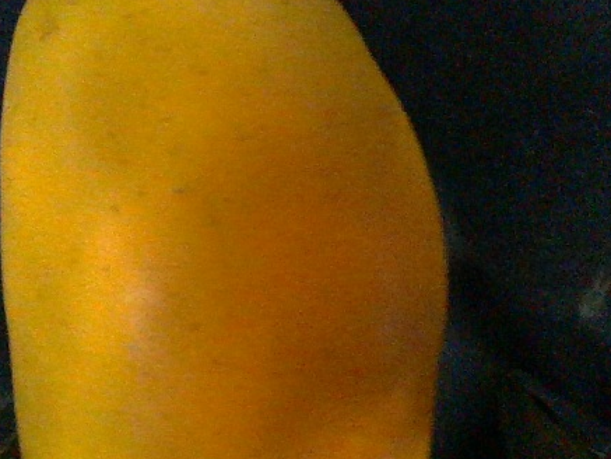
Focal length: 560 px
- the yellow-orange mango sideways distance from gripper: 1.0 cm to the left
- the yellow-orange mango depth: 5.9 cm
